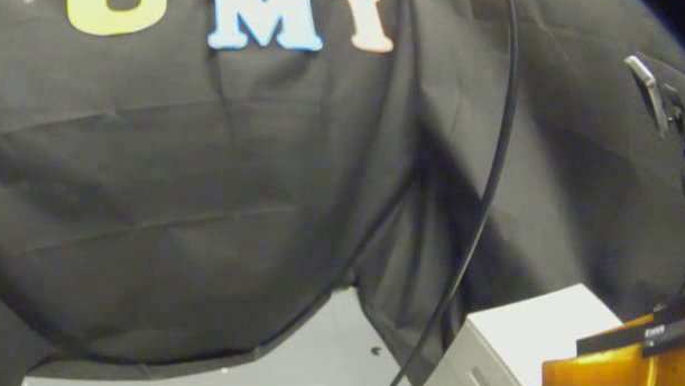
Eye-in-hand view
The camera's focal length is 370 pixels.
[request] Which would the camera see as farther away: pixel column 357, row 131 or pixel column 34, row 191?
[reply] pixel column 357, row 131
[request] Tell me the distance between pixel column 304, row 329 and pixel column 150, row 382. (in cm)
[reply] 65.1
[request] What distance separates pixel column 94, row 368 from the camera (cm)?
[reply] 86.7
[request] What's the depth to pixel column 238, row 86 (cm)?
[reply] 99.1
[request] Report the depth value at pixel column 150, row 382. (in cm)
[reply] 90.4
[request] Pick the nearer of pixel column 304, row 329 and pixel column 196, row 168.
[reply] pixel column 196, row 168
